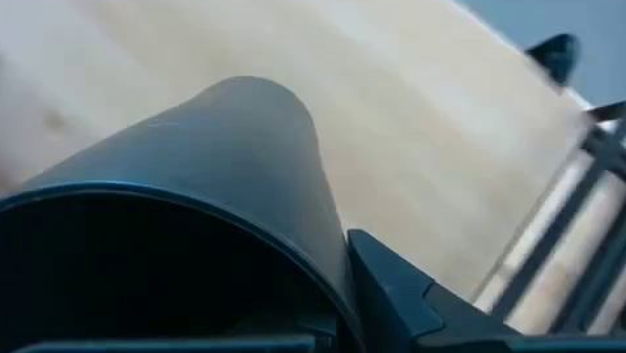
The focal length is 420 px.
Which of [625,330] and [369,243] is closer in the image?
[369,243]

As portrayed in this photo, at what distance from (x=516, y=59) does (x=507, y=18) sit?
1281mm

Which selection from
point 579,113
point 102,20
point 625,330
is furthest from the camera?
point 625,330

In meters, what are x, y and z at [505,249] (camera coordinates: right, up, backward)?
(0.113, -0.043, -0.248)

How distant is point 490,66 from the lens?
0.833 feet

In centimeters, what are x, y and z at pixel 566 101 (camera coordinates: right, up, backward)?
(15.5, 4.6, -25.8)

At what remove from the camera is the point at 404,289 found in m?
0.073

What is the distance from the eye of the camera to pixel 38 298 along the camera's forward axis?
10.5 centimetres

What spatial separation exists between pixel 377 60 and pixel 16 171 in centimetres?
31.5

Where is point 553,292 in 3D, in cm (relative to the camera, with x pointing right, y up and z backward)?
(23.5, -11.3, -41.1)

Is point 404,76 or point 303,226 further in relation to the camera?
point 404,76

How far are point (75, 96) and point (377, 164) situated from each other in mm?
169

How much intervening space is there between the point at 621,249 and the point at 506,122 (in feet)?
0.856

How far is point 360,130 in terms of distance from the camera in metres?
0.244

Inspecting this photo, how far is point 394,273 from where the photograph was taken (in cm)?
7.9

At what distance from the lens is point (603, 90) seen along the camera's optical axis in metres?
1.366

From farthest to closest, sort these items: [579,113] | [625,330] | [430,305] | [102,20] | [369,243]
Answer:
[625,330], [579,113], [102,20], [369,243], [430,305]

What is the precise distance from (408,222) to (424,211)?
0.037ft

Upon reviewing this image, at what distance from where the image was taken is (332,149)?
24.2cm

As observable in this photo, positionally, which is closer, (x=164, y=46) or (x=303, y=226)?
(x=303, y=226)

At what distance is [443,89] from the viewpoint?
0.820ft

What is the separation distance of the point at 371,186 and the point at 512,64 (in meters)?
0.115

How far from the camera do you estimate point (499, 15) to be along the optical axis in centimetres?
135.1
